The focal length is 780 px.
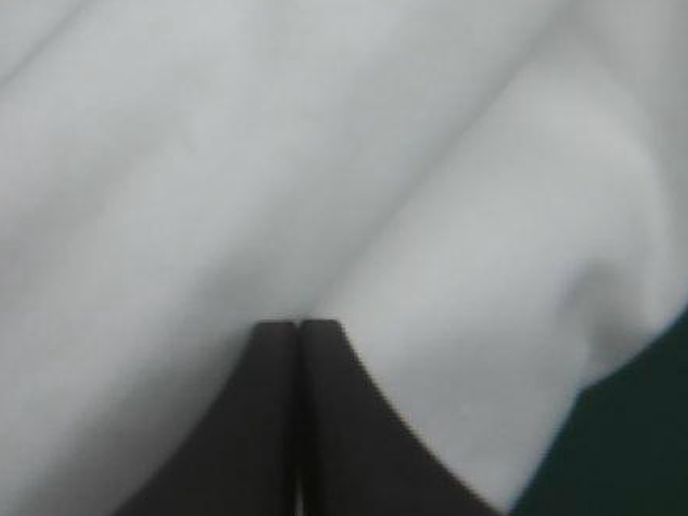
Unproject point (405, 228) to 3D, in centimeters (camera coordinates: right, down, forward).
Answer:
(1.2, -0.6, 14.9)

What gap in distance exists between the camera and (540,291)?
0.154m

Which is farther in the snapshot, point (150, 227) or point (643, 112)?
point (643, 112)

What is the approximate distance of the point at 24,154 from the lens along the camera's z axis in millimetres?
118

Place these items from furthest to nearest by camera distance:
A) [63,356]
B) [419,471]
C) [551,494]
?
[551,494]
[63,356]
[419,471]

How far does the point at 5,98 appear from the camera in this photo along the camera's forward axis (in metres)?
0.120

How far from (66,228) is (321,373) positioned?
1.95 inches

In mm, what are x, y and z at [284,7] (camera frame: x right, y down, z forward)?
(-10, -44, 133)

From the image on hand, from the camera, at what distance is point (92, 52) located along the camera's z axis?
0.403 ft

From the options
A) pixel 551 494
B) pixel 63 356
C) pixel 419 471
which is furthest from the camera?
pixel 551 494

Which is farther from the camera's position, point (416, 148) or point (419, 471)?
point (416, 148)

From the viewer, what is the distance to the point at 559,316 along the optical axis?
15.8 centimetres

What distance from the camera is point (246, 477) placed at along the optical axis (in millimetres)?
78

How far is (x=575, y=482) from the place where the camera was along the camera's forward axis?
0.544 ft

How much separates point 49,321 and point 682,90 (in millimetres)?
135

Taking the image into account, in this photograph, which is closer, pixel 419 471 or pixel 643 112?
pixel 419 471

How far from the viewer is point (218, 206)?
0.126m

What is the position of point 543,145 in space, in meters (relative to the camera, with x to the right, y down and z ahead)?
(0.040, -0.023, 0.159)

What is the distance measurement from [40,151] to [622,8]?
12.4 centimetres

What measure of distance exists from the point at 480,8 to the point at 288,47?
0.128 feet

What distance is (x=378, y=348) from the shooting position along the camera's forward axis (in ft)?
0.468

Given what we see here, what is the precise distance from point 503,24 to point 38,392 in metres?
0.105
